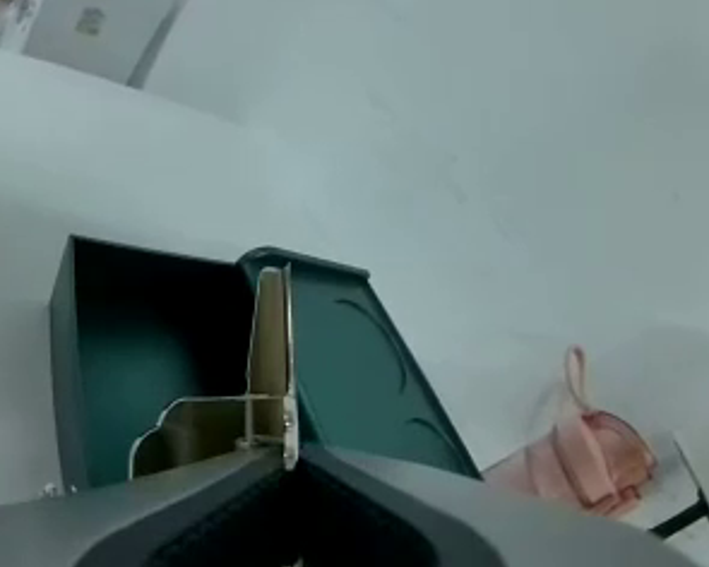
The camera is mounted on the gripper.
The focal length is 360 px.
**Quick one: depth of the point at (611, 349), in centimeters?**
38.4 centimeters

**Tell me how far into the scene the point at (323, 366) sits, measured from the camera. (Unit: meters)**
0.226 meters

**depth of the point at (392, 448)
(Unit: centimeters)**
22.3 centimeters

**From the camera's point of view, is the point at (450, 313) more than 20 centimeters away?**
yep

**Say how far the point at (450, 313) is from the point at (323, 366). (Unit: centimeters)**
27.7 centimeters

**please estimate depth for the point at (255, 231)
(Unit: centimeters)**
40.6 centimeters

